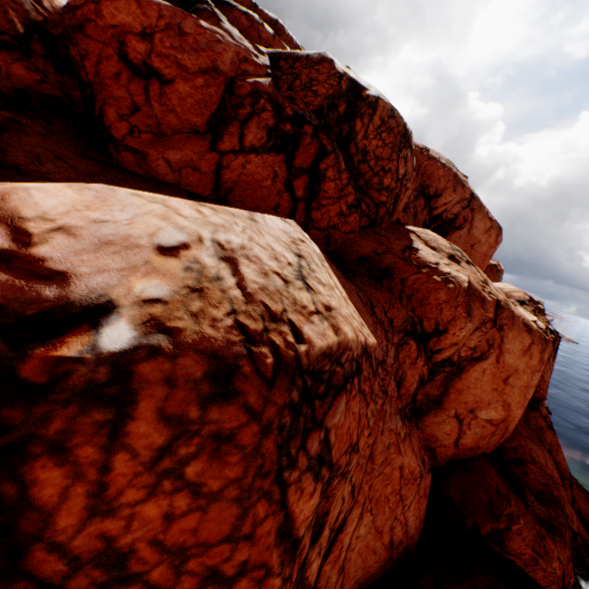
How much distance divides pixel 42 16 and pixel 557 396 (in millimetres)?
75059

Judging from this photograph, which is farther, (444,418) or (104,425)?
(444,418)

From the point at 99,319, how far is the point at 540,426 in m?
33.5

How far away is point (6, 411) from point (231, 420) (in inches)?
86.2

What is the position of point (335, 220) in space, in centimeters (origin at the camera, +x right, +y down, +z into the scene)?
(190, -344, 1366)

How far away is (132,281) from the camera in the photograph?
384 cm

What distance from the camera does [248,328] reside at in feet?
13.4

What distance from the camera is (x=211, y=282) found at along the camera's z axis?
14.5 ft

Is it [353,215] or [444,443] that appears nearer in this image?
[353,215]

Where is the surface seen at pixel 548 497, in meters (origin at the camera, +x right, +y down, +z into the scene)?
(15.47, 12.34, 17.91)

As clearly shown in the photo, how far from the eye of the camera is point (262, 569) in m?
4.11

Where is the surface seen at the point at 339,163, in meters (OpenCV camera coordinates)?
(1.89, -5.55, 12.47)

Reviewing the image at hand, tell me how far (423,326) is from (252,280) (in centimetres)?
1154

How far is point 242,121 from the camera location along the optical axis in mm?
11211

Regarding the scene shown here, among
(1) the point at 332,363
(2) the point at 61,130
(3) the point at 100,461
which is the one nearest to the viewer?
(3) the point at 100,461

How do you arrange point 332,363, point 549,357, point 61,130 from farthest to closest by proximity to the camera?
point 549,357
point 61,130
point 332,363

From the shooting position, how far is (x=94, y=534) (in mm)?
3322

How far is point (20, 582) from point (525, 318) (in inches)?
946

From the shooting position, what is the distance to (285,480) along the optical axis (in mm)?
4266

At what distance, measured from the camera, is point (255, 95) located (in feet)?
36.5

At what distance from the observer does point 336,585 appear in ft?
33.4

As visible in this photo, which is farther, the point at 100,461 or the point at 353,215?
the point at 353,215

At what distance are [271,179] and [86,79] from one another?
703cm
